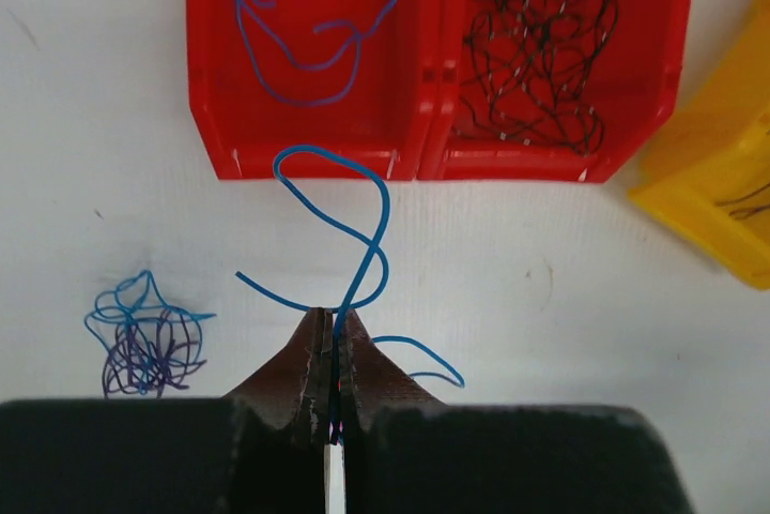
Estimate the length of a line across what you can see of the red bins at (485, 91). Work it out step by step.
Real size: about 24.4 cm
Edges: (188, 91), (676, 91)
Size in pixels = 676 - 188 = 488 px
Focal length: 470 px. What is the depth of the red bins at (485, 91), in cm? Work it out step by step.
Depth = focal length * real size / size in pixels = 470 * 24.4 / 488 = 23.5 cm
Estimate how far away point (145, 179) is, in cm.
31.5
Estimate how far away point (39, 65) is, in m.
0.297
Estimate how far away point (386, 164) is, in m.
0.274
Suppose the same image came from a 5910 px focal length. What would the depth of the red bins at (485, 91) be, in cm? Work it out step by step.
Depth = focal length * real size / size in pixels = 5910 * 24.4 / 488 = 295.5 cm
